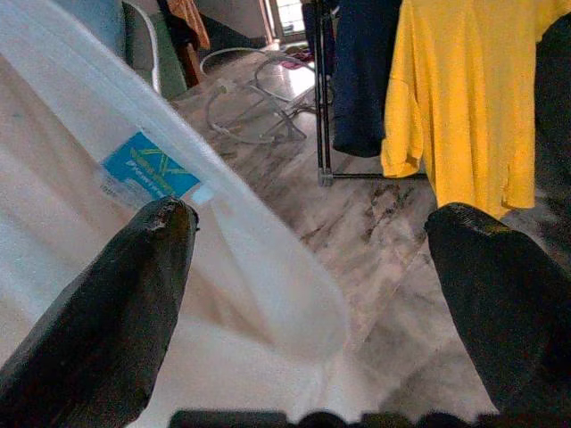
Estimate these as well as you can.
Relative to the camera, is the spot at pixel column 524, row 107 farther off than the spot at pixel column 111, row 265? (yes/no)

Yes.

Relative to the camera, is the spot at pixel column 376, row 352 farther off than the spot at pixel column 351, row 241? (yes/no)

No.

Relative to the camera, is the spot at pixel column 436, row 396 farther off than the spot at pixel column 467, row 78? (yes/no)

Yes.

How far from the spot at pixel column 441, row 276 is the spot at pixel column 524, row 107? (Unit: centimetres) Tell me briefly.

Close to 78.5 cm.

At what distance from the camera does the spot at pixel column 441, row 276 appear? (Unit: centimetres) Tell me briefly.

Somewhere near 9.5 cm.

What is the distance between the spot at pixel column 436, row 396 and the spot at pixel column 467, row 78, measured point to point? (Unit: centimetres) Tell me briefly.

Estimated: 59.9 cm.

